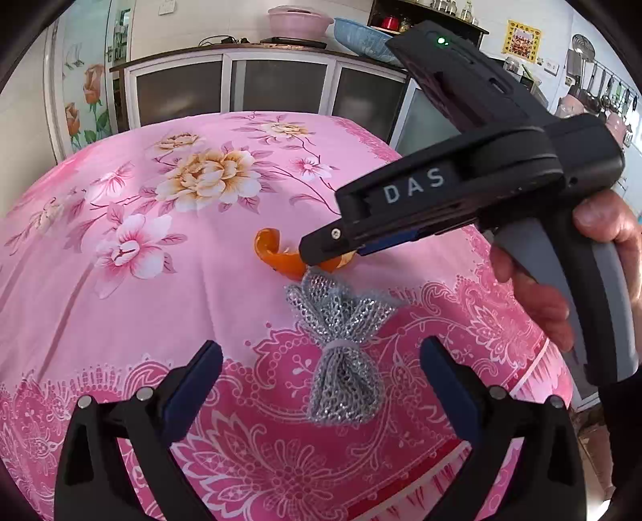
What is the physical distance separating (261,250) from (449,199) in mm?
134

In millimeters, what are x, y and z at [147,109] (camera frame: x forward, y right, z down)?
(660, -723, -682)

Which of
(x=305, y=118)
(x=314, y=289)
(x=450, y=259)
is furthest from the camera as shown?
(x=305, y=118)

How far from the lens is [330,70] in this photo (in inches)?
33.28

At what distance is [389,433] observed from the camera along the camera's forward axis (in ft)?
0.404

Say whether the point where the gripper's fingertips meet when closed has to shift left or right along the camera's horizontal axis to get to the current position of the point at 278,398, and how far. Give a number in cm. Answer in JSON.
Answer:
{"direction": "left", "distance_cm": 2.4}

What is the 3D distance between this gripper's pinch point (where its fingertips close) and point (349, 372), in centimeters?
2.5

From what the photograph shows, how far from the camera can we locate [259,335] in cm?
15.2

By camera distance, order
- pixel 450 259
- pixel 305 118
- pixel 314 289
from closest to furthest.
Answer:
pixel 314 289 → pixel 450 259 → pixel 305 118

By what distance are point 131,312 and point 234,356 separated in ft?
0.288

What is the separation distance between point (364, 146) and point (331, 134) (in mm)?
69

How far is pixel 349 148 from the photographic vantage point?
1.277 ft

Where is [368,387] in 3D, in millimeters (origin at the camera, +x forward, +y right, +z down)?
(116, 25, 59)

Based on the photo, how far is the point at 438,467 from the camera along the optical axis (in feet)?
0.347

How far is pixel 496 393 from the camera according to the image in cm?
6.4

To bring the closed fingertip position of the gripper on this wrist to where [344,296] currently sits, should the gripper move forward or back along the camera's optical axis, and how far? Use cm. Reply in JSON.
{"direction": "forward", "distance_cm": 2.0}

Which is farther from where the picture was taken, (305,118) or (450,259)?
(305,118)

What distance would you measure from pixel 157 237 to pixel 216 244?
62 mm

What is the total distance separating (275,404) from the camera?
0.125 m

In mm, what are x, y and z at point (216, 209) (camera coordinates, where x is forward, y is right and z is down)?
(227, -105, -63)

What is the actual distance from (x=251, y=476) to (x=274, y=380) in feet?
0.200

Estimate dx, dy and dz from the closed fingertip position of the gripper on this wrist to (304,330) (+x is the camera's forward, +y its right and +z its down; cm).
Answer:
(3.1, -1.1, 0.4)

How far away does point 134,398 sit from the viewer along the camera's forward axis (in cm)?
6.1

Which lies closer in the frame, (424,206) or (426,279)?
(424,206)

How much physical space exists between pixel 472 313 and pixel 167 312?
257 millimetres

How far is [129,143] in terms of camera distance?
307 millimetres

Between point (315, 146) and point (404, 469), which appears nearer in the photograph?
point (404, 469)
